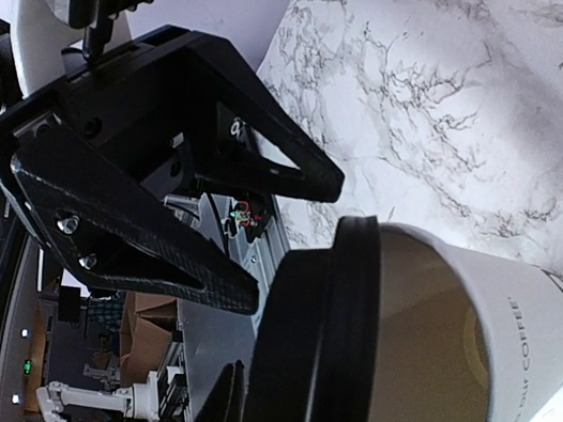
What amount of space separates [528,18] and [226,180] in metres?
0.19

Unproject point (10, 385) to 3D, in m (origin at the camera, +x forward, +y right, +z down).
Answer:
(3.370, -3.328, 2.220)

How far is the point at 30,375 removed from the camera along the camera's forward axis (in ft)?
11.90

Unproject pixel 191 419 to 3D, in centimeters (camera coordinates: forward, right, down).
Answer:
(65.7, -18.1, 42.7)

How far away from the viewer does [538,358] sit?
0.08 meters

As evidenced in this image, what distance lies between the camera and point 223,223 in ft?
2.00

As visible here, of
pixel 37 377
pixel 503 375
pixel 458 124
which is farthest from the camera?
pixel 37 377

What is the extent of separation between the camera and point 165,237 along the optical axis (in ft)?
0.30

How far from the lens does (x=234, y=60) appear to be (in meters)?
0.13

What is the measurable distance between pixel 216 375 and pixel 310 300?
545 millimetres

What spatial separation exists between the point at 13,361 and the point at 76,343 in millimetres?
1871

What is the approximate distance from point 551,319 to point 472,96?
0.503 feet

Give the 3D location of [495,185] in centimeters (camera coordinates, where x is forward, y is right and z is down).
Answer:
(18.0, 11.8, -1.3)

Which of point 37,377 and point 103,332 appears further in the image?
point 37,377

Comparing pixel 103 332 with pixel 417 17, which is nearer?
pixel 417 17

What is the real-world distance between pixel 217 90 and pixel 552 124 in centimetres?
16.3

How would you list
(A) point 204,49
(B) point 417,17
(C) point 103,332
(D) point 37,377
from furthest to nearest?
(D) point 37,377, (C) point 103,332, (B) point 417,17, (A) point 204,49

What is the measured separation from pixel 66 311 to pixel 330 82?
11.277ft

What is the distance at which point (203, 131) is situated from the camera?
0.508 ft

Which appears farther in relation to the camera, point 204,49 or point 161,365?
point 161,365

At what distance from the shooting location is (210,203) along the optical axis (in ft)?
2.28

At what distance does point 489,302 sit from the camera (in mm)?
74

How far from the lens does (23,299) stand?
12.472 feet
